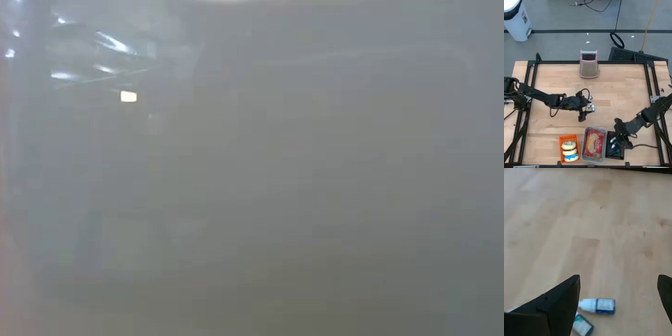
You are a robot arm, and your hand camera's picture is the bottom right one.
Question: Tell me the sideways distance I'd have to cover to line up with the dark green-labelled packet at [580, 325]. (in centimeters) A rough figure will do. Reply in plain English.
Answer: Lining my fingers up with the dark green-labelled packet at [580, 325] takes a sideways move of 4 centimeters to the left.

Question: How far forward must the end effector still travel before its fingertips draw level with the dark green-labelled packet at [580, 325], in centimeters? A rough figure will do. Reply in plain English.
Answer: Counting only the direction the gripper points, the dark green-labelled packet at [580, 325] is ahead of the jaw tips by 4 centimeters.

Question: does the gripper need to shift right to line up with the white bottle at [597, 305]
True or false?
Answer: false

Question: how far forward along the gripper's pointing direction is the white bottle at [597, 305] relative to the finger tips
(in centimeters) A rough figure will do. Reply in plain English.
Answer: The white bottle at [597, 305] lies ahead of the gripper tips, along the gripper axis, by 6 centimeters.

